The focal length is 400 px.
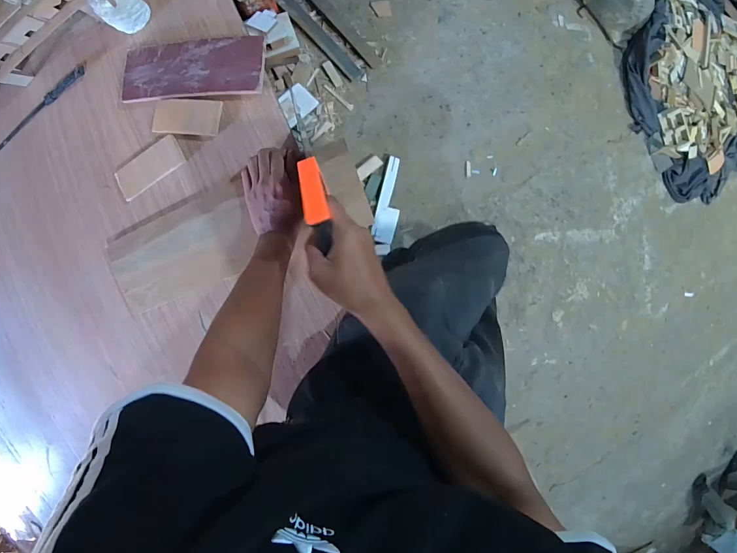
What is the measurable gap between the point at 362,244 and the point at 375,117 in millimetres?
1002

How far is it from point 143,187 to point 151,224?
64mm

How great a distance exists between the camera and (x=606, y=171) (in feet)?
4.416

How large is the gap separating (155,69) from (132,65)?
5.0 cm

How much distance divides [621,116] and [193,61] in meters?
1.581

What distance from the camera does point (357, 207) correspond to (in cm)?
57.6

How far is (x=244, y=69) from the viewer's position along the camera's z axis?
52.1 centimetres

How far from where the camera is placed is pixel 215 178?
1.895 ft

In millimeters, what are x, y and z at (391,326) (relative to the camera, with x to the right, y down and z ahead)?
(23, 50, 404)

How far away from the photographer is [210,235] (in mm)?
582

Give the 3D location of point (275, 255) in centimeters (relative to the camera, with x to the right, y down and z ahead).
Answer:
(-11.6, -2.7, 49.6)

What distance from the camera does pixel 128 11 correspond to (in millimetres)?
446

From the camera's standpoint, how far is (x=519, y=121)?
1290mm

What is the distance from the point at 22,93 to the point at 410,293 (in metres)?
0.843

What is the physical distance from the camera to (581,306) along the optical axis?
1.470m

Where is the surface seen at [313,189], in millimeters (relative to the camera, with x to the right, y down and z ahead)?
(-58, -93, 420)

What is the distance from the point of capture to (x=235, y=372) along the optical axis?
0.294m

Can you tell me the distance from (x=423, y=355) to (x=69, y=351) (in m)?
0.709
